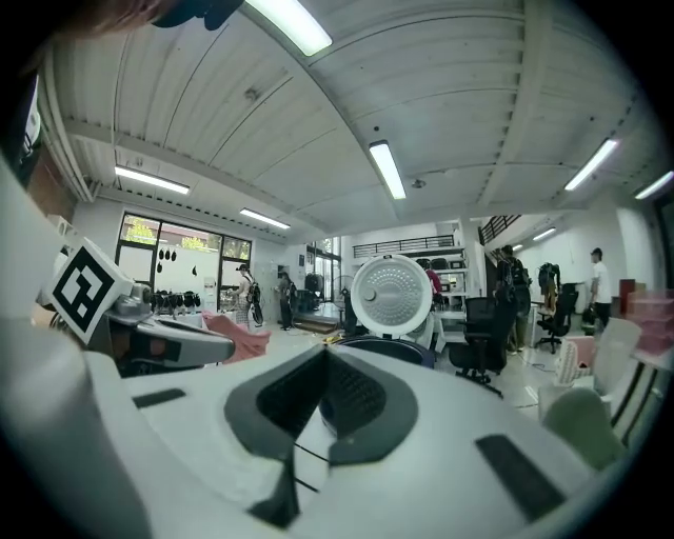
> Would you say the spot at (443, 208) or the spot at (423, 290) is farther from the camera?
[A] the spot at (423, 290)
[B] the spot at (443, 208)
B
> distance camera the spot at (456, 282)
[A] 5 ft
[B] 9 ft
B
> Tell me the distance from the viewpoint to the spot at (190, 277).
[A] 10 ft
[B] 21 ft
A
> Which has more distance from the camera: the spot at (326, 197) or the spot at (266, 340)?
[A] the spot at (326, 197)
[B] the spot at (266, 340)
A
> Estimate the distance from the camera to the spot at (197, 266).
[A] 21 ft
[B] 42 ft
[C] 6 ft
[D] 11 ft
D
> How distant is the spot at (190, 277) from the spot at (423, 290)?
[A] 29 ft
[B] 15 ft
B
